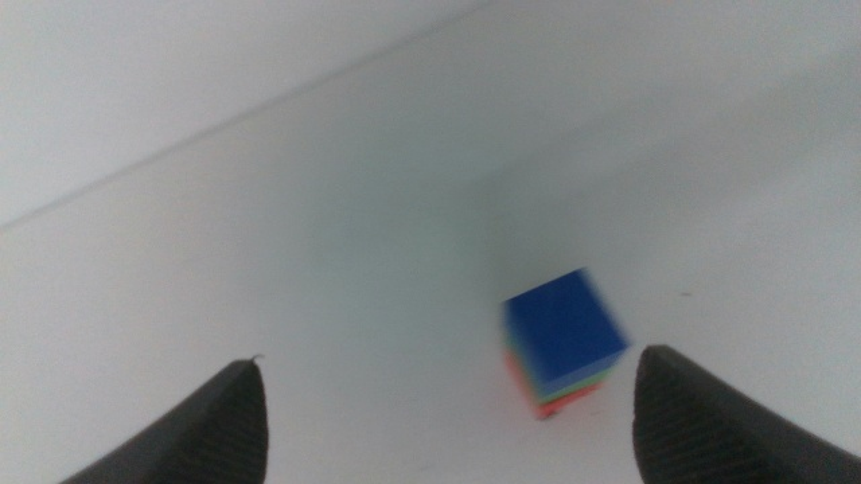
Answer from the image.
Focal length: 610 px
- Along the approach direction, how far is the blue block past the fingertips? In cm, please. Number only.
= 18.3
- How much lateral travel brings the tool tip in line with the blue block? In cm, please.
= 6.9 right
